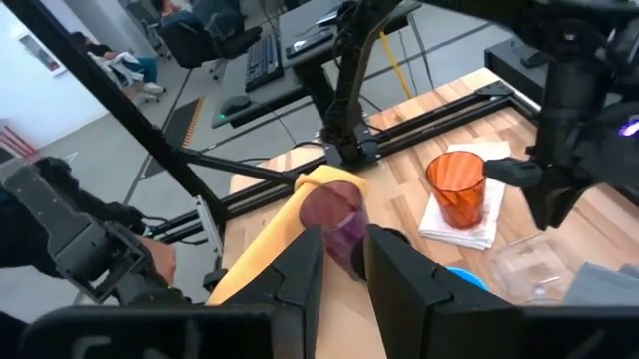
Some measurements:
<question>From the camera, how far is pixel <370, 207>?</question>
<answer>67.0 centimetres</answer>
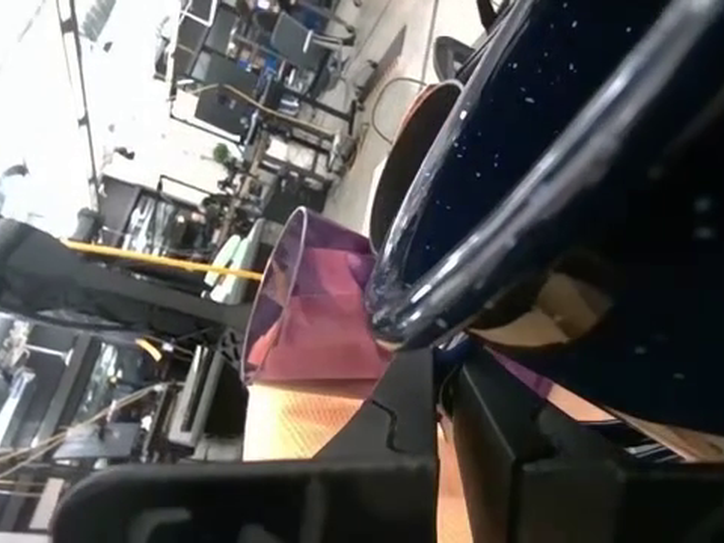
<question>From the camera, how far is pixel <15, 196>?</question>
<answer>346.3 centimetres</answer>
